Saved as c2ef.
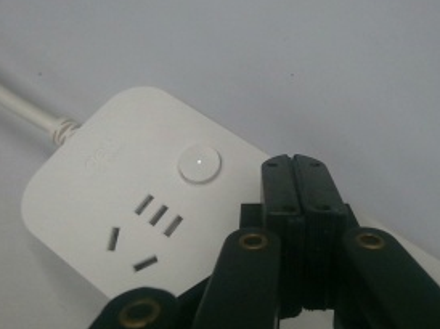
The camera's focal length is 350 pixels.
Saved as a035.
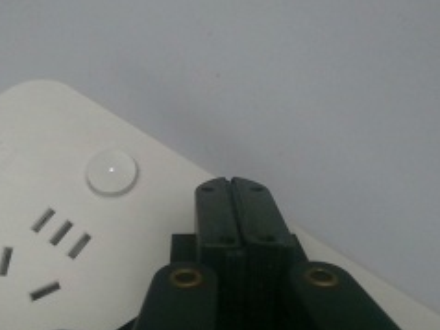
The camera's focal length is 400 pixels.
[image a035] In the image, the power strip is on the left.
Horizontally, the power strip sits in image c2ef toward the left.
